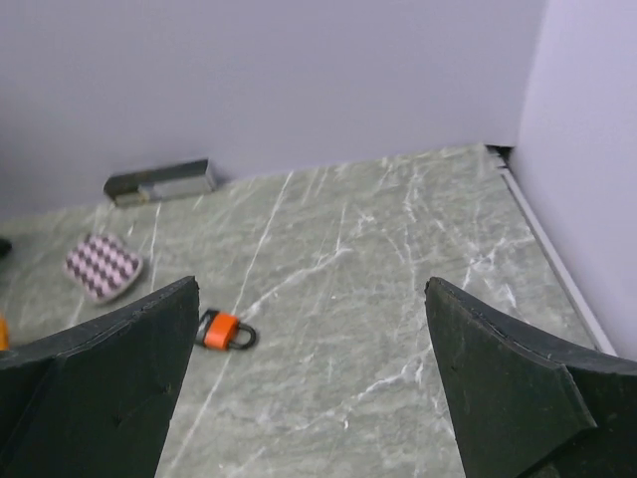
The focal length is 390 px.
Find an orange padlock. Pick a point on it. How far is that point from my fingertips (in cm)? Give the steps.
Where the fingertips would meet: at (311, 285), depth ~ 14.9 cm
Orange padlock: at (220, 328), depth ~ 46.6 cm
Ahead = object depth - fingertip depth = 46.6 - 14.9 = 31.7 cm
Right of the fingertips ~ -12.0 cm
Down from the fingertips ~ 9.0 cm
Straight-line distance = sqrt(ahead**2 + right**2 + down**2) = sqrt(31.7**2 + (-12.0)**2 + 9.0**2) = 35.1 cm
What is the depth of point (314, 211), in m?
0.607
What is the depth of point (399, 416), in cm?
38.5
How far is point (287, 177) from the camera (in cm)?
67.7
